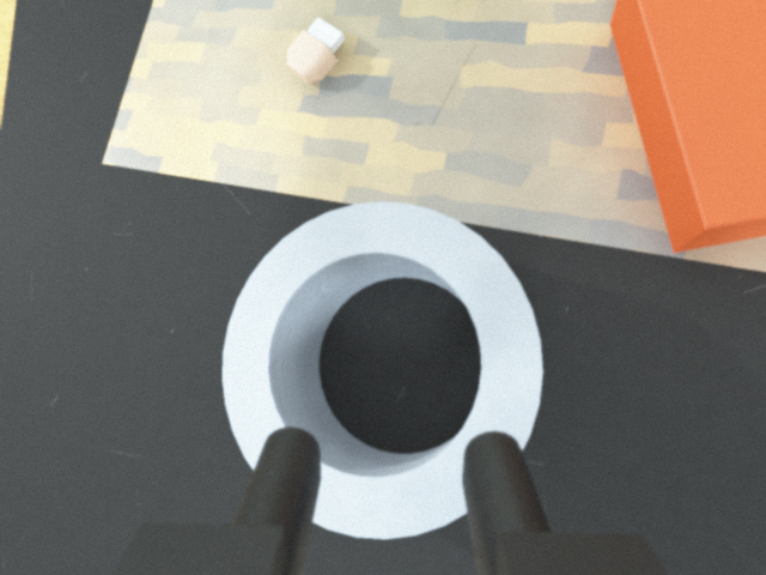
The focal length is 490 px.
Question: If the hand keeps moving straight where it points, how far until the fingertips are level with the plug (inches)? Roughly is fine. Number only.
Answer: 6

Question: How far from the camera would you say the roll of tape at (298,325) is (inches)? Roughly is fine. Number only.
Answer: 8

Question: find the forward offset of the block from the fingertips along the approach axis
Answer in inches. Roughly is fine. Number only.
Answer: 3

Question: What lateral offset do the fingertips have to make up to be aligned with the spot at (517,119) (inches)? Roughly is fine.
Answer: right by 2

Question: Gripper aimed at the roll of tape, within 0.8 inches? Yes or no?
Answer: no

